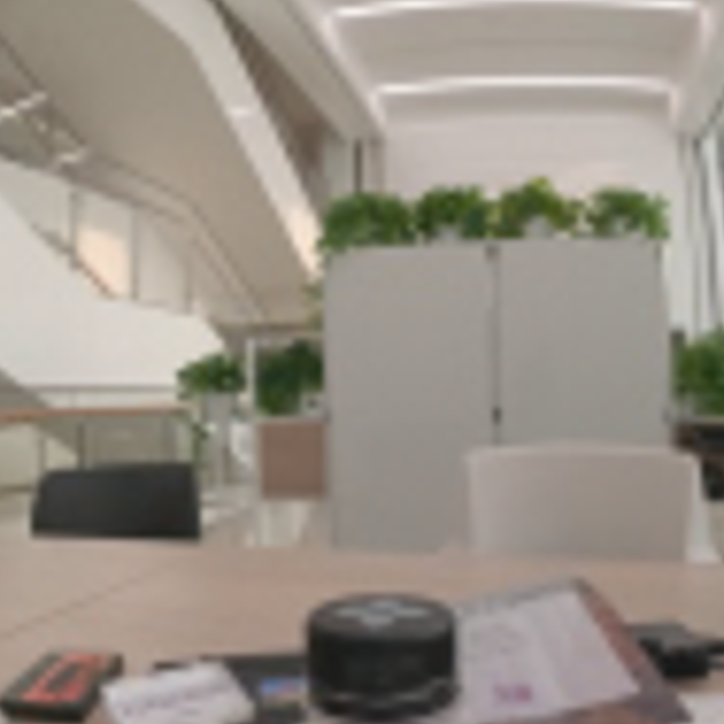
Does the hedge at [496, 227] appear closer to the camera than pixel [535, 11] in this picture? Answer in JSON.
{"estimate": true}
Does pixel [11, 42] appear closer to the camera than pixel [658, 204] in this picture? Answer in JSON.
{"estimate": false}
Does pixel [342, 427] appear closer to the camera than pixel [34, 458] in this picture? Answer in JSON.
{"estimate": true}
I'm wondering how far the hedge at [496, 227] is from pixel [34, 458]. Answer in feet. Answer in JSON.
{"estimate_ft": 11}
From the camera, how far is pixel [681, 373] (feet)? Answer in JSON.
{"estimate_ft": 9}
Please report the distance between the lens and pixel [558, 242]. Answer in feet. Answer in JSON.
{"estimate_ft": 10}
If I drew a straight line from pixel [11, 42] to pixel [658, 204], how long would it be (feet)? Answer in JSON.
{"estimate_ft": 16}
